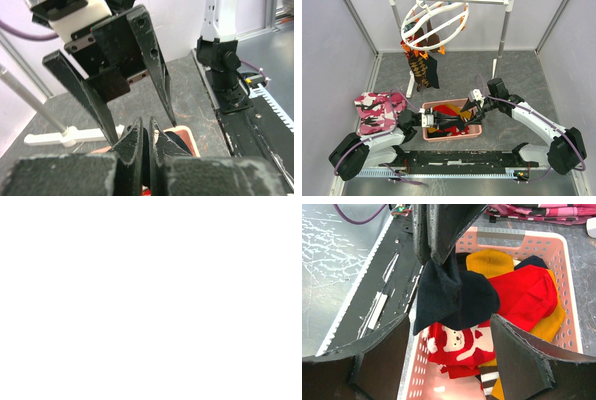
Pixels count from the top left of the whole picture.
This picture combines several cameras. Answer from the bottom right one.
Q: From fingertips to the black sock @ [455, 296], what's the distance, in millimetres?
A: 19 mm.
